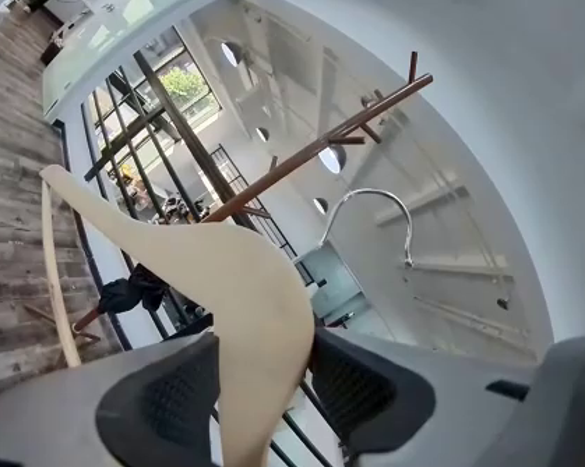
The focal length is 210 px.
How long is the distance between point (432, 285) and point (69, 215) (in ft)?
24.391

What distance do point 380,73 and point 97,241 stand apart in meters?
2.161

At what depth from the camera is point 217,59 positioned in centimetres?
406.8

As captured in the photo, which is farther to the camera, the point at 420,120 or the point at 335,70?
the point at 335,70

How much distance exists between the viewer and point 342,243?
6.873m

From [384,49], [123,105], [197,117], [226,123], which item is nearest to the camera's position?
[384,49]

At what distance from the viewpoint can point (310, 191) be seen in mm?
6732

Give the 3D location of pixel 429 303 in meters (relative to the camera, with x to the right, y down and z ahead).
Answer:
(4.456, 2.233, 6.227)

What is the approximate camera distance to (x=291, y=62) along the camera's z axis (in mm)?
3999

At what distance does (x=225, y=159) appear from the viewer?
7.182m

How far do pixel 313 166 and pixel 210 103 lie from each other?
4.000 m

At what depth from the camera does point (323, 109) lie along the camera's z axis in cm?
469.7

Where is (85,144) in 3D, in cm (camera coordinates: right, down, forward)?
(-174.1, -77.9, 121.1)

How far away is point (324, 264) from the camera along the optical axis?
7222mm

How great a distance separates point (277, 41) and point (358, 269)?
21.959 ft

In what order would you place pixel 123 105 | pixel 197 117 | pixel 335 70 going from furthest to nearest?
1. pixel 197 117
2. pixel 123 105
3. pixel 335 70

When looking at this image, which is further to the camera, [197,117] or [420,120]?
[197,117]

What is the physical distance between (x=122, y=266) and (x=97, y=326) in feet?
1.515

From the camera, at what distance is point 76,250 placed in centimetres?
90.8

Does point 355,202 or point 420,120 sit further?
point 355,202

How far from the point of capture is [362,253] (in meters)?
6.828

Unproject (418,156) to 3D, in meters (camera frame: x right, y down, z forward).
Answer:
(2.242, -1.328, 3.412)

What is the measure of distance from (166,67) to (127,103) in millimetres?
1440
